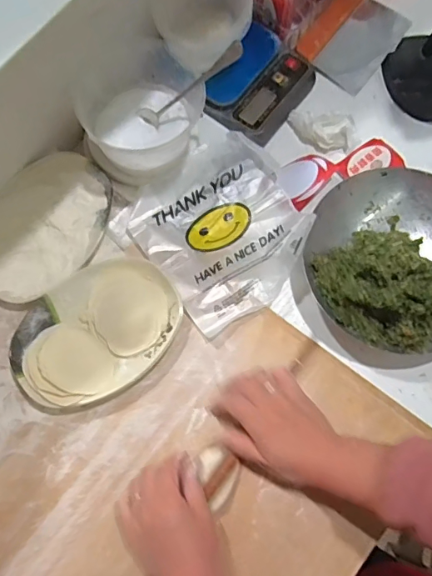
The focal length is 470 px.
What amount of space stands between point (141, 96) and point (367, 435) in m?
0.477

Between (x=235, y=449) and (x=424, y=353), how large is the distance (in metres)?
0.239

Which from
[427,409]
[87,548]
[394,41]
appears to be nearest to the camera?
[87,548]

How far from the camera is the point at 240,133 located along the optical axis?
2.013 feet

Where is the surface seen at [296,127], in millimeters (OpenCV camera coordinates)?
(106, -211, 650)

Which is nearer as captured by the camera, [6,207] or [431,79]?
[6,207]

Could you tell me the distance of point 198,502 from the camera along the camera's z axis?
0.463 metres

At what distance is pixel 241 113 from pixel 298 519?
0.495m

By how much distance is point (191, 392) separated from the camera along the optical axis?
530mm

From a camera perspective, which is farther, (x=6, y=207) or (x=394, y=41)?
(x=394, y=41)

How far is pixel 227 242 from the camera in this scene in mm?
598

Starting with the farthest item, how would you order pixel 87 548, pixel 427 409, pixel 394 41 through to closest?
1. pixel 394 41
2. pixel 427 409
3. pixel 87 548

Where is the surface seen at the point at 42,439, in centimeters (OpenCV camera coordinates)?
(-19.5, 17.0, 51.0)

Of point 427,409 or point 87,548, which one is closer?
point 87,548

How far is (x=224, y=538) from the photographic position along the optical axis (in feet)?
1.588

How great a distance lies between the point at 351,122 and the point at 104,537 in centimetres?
59.3

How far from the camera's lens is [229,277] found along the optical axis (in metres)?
0.572

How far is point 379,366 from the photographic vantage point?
0.570 m

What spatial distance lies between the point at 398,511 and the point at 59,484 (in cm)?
33.9

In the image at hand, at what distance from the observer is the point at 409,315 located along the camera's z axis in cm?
53.6

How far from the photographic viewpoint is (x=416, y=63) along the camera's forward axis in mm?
680

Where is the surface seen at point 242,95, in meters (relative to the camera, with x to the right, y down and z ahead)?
(0.033, -0.249, 0.634)

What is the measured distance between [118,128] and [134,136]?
0.069 ft
